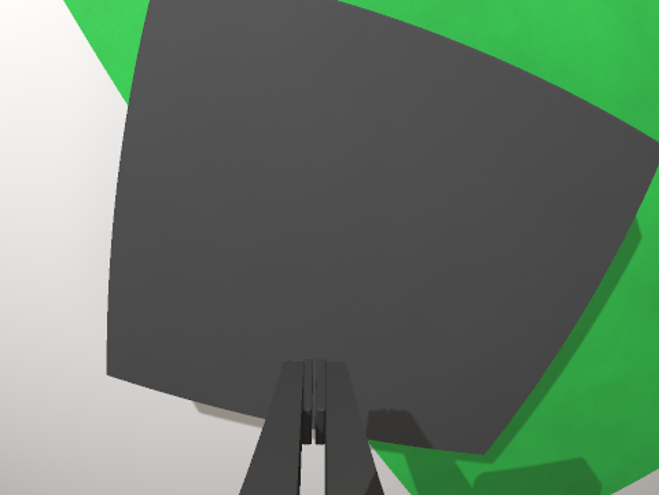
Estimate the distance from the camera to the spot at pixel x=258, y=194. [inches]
4.4 inches
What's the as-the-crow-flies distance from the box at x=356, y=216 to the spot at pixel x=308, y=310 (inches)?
1.2 inches
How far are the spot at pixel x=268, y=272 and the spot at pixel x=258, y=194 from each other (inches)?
0.9 inches
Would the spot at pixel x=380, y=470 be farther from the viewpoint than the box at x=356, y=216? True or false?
true
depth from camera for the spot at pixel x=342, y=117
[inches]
4.1 inches
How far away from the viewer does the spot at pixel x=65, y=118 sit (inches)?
5.5 inches
